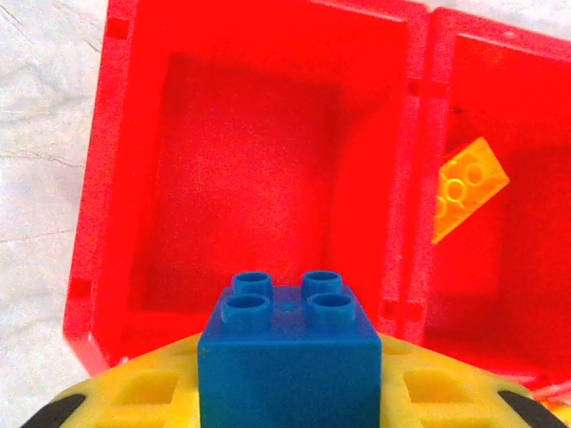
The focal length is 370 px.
Prompt: how far past the glossy blue four-stud brick seen at (290, 358) is the surface at (477, 127), depth-wise
I need it in inches.
Response: 6.9 inches

Prompt: Which has the larger distance to the camera, the surface at (140, 334) or the surface at (189, 71)?
Response: the surface at (189, 71)

Prompt: In the actual world, the surface at (140, 334) is how far from the glossy blue four-stud brick seen at (290, 358), in inches?
Response: 5.4 inches

Prompt: Which lies at a shorter distance from the camera: the surface at (270, 169) or the surface at (98, 156)?
Response: the surface at (98, 156)

Prompt: Say the depth of the surface at (206, 190). I need it in inches.
Response: 8.1 inches

Prompt: The surface at (89, 22) is less than 4 inches from camera, true?
Response: no

